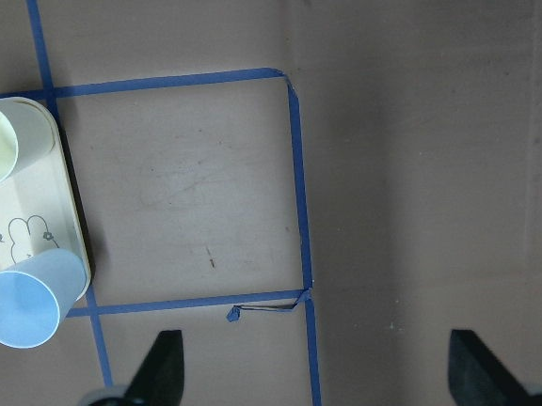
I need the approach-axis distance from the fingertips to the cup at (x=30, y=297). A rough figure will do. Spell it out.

Twenty-eight centimetres

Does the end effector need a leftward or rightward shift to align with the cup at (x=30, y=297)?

Left

